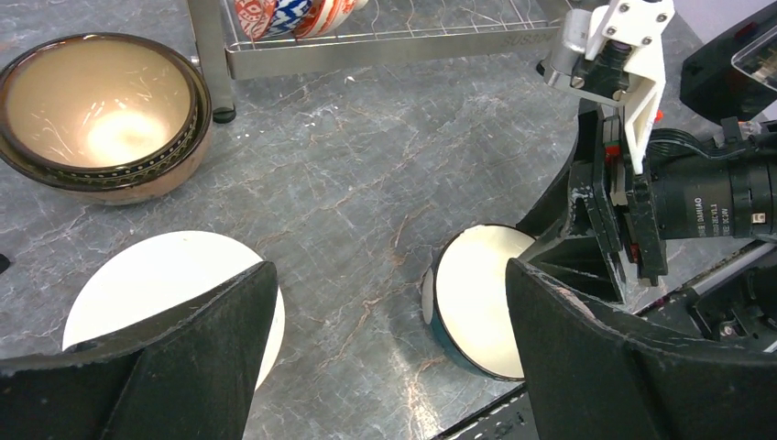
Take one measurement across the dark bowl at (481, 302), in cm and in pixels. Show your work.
Physical size: about 10.5 cm
Edges: (469, 371), (480, 225)
Apparent size = sqrt((480 - 469)^2 + (371 - 225)^2) = 146 px
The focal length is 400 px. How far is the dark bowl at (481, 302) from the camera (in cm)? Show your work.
Distance from the camera = focal length * physical size / apparent size = 400 * 10.5 / 146 = 28.8 cm
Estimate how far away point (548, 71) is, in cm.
18.7
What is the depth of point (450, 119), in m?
0.421
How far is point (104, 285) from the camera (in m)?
0.233
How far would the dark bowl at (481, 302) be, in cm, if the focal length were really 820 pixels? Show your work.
Distance from the camera = focal length * physical size / apparent size = 820 * 10.5 / 146 = 59.0 cm
